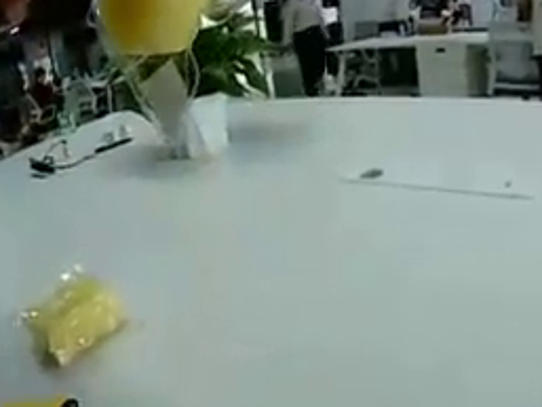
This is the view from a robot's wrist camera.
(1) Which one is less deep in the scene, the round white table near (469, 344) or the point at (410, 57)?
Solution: the round white table near (469, 344)
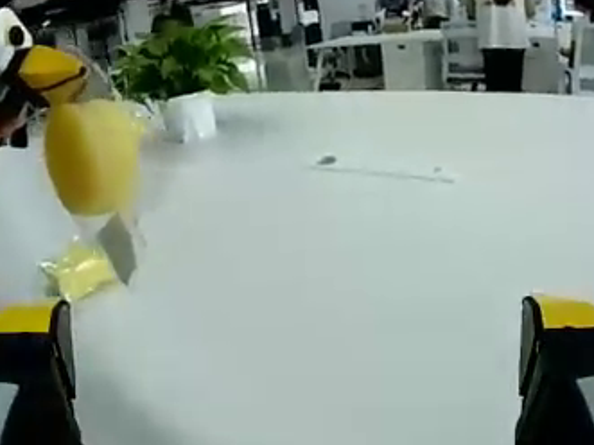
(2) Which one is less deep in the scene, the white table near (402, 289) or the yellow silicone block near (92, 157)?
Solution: the yellow silicone block
